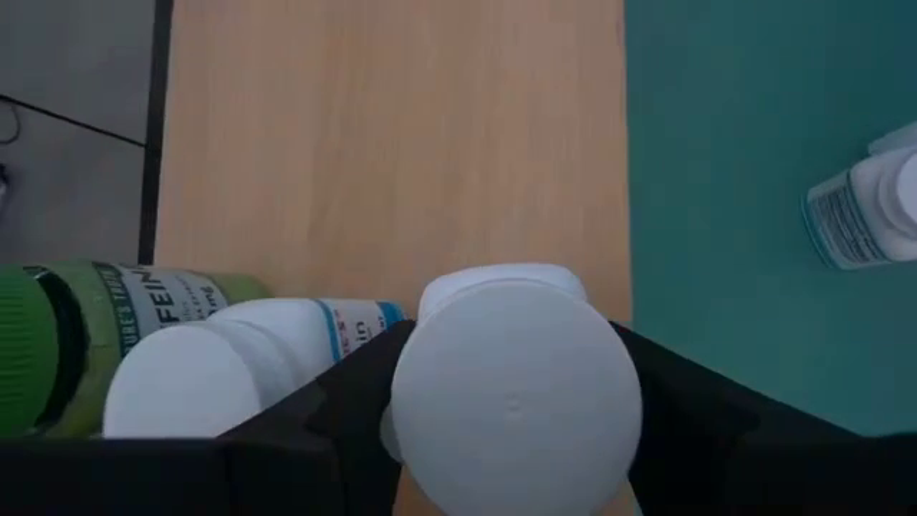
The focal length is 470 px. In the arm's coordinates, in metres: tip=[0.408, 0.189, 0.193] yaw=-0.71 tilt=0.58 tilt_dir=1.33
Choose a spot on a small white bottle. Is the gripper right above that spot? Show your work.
Small white bottle: pixel (517, 410)
Going straight down, the gripper lands at: (505, 343)
Error right in the picture ≈ 0.009 m
Error up in the picture ≈ -0.009 m
Picture right, in the arm's axes = (cos(yaw), sin(yaw)) = (cos(-0.71), sin(-0.71)) = (0.758, -0.652)
Picture up, in the arm's axes = (-sin(yaw), cos(yaw)) = (0.652, 0.758)
Move = error right × picture right + error up × picture up = 0.009 × (0.758, -0.652) + (-0.009) × (0.652, 0.758) = (0.001, -0.013) m
New position = tip + move = (0.408, 0.189) + (0.001, -0.013) = (0.409, 0.176) m
Length of the move = √(0.001² + (-0.013)²) = 0.013 m
Lined up (within 0.02 m)? 0.013 < 0.02, so yes
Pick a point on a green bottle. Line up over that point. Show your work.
Green bottle: pixel (80, 307)
Going straight down, the gripper lands at: (505, 343)
Error right in the picture ≈ -0.096 m
Error up in the picture ≈ 0.009 m
Picture right, in the arm's axes = (cos(yaw), sin(yaw)) = (cos(-0.71), sin(-0.71)) = (0.758, -0.652)
Picture up, in the arm's axes = (-sin(yaw), cos(yaw)) = (0.652, 0.758)
Move = error right × picture right + error up × picture up = -0.096 × (0.758, -0.652) + 0.009 × (0.652, 0.758) = (-0.067, 0.069) m
New position = tip + move = (0.408, 0.189) + (-0.067, 0.069) = (0.341, 0.258) m
Length of the move = √((-0.067)² + 0.069²) = 0.096 m
Lined up already (within 0.02 m)? 0.096 ≥ 0.02, so no
